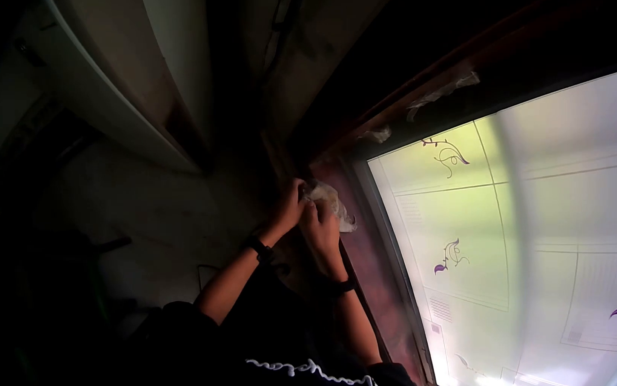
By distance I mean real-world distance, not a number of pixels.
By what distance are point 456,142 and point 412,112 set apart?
0.272 feet

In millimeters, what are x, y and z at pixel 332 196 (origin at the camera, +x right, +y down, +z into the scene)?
(55, 7, 525)

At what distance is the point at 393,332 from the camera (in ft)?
1.838

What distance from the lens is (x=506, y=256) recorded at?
243mm

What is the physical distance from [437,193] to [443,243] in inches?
4.10

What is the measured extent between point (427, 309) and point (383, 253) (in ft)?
0.652

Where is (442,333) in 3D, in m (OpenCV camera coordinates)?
(0.343, 0.366, 0.441)

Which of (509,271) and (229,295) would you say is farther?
(229,295)

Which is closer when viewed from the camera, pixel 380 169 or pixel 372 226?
pixel 380 169

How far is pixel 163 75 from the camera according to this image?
1.282 feet

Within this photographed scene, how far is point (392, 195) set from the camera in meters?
0.484

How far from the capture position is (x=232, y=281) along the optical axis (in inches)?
15.16

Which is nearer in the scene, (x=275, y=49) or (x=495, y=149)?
(x=495, y=149)

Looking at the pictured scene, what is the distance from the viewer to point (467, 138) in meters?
0.261

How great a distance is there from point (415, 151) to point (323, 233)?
23.6cm

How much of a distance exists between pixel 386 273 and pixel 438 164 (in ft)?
1.158

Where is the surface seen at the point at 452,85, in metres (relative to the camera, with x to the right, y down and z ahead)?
(0.175, -0.133, 0.220)

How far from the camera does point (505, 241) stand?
0.243 meters

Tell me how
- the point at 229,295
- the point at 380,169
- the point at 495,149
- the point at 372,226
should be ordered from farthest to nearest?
the point at 372,226 > the point at 380,169 > the point at 229,295 > the point at 495,149

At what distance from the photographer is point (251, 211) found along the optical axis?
4.552ft

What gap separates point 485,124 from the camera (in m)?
0.233

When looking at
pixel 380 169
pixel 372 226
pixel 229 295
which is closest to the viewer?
pixel 229 295

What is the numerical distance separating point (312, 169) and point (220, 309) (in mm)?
375
